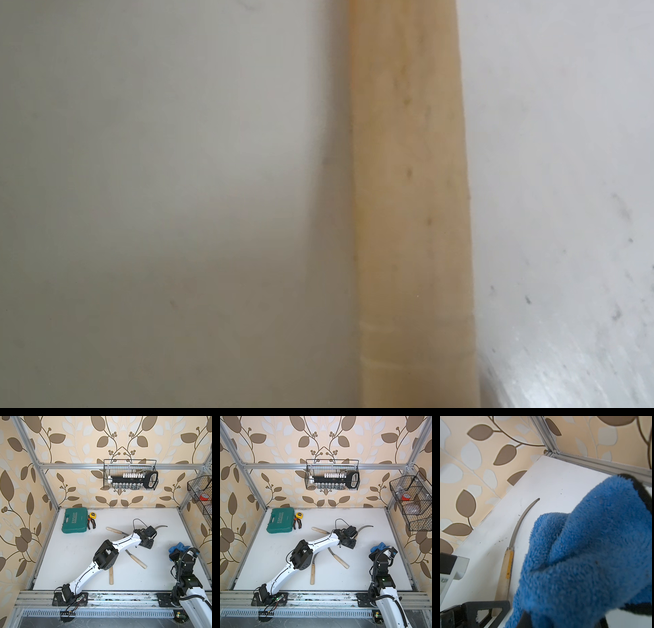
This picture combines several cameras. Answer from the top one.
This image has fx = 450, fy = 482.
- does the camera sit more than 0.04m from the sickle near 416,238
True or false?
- true
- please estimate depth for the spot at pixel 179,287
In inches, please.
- 3.9in
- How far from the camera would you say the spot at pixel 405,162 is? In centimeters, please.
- 8.5cm
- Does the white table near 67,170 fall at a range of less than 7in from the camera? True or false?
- true
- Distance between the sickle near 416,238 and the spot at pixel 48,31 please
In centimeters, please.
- 7.9cm
